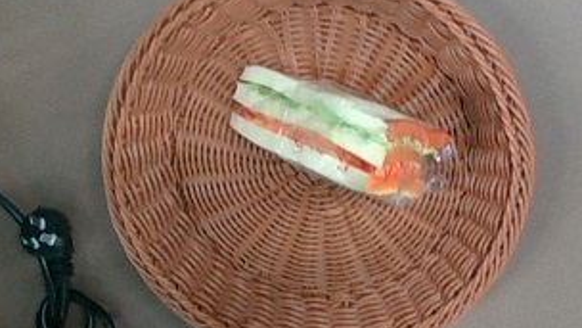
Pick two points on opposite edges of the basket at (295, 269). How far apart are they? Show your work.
Actual span ~ 29.0 cm
Edge pixels: (104, 159), (533, 159)
Span in pixels = 533 - 104 = 429 px
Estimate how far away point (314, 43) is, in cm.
52.0
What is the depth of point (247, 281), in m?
0.564
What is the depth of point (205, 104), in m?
0.533
